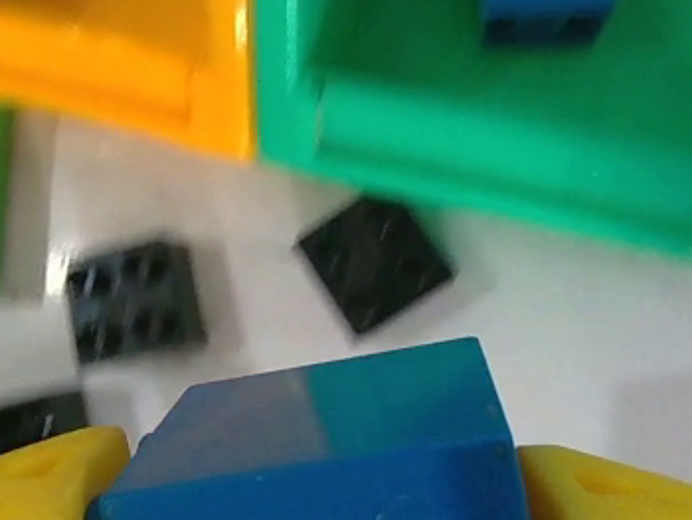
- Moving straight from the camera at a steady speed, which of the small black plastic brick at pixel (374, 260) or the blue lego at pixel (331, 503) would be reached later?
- the small black plastic brick
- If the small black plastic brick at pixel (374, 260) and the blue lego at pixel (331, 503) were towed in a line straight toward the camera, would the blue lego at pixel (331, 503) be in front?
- yes
